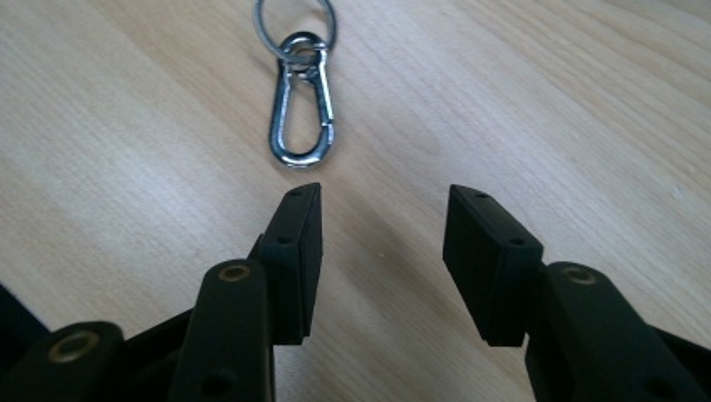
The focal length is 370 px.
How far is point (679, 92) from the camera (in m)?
0.133
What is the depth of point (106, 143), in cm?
12.9
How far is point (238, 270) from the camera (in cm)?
7.2
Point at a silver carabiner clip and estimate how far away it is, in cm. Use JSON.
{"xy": [309, 72], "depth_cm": 13.0}
